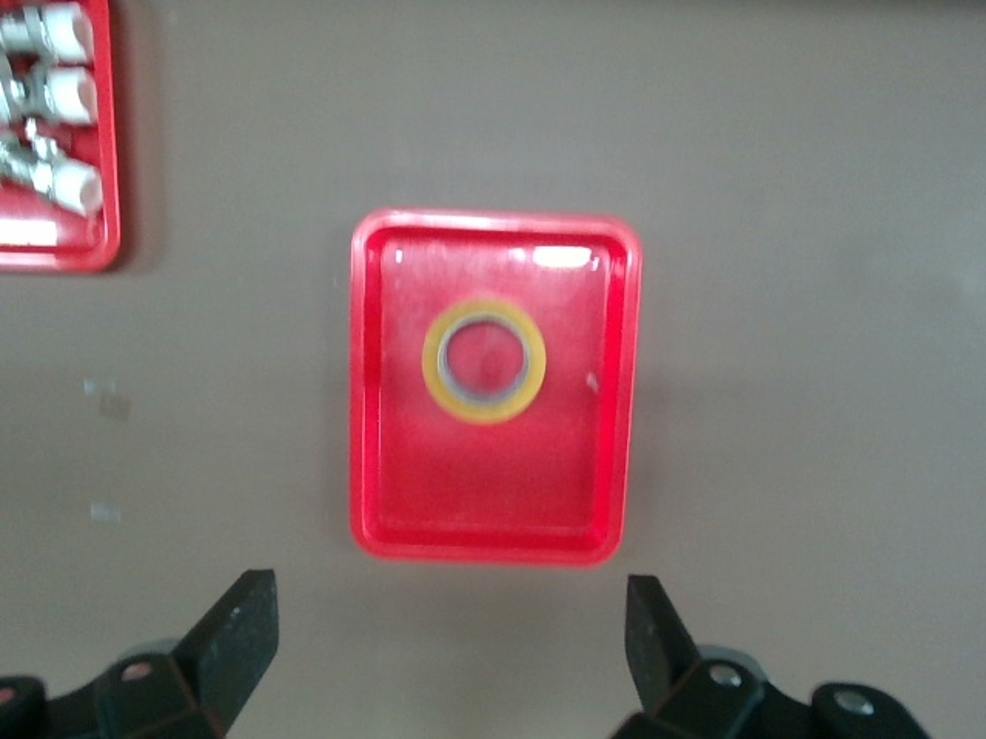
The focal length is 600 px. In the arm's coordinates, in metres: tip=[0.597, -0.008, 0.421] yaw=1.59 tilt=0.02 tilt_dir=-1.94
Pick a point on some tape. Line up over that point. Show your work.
Tape: pixel (482, 361)
Spot straight below the gripper: (489, 385)
Gap right in the picture ≈ -0.007 m
Gap up in the picture ≈ 0.025 m
Picture right, in the arm's axes = (cos(yaw), sin(yaw)) = (cos(1.59), sin(1.59)) = (-0.019, 1.000)
Picture up, in the arm's axes = (-sin(yaw), cos(yaw)) = (-1.000, -0.019)
Move = gap right · picture right + gap up · picture up = -0.007 · (-0.019, 1.000) + 0.025 · (-1.000, -0.019) = (-0.025, -0.007) m
Target = tip + move = (0.597, -0.008) + (-0.025, -0.007) = (0.572, -0.015) m
Distance to move = √((-0.025)² + (-0.007)²) = 0.026 m
Lined up before the move (within 0.02 m)? 0.026 ≥ 0.02, so no
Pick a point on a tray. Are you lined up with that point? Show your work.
Tray: pixel (493, 499)
Spot straight below the gripper: (489, 385)
Gap right in the picture ≈ 0.002 m
Gap up in the picture ≈ -0.116 m
Picture right, in the arm's axes = (cos(yaw), sin(yaw)) = (cos(1.59), sin(1.59)) = (-0.019, 1.000)
Picture up, in the arm's axes = (-sin(yaw), cos(yaw)) = (-1.000, -0.019)
Move = gap right · picture right + gap up · picture up = 0.002 · (-0.019, 1.000) + (-0.116) · (-1.000, -0.019) = (0.116, 0.004) m
Target = tip + move = (0.597, -0.008) + (0.116, 0.004) = (0.713, -0.004) m
Distance to move = √(0.116² + 0.004²) = 0.116 m
Lined up (within 0.02 m)? 0.116 ≥ 0.02, so no
